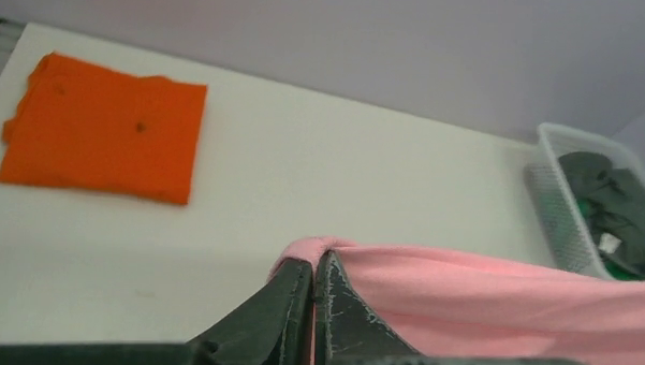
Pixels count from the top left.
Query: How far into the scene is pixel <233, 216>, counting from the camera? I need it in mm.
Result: 641 mm.
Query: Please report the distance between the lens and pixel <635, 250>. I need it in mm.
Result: 778 mm.
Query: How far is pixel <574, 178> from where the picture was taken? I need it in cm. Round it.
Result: 85 cm.
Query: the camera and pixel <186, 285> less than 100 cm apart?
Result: Yes.
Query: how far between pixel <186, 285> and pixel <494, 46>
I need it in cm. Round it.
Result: 63 cm.
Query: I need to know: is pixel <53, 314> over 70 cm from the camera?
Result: No.
